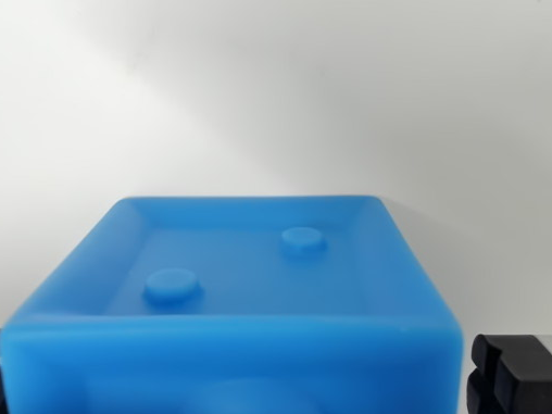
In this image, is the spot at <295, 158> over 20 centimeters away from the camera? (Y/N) N
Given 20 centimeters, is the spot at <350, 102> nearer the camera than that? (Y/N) Y
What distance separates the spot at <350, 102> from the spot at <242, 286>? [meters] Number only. 0.047
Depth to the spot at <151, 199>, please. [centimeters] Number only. 11.0
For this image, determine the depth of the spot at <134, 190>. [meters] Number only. 0.112
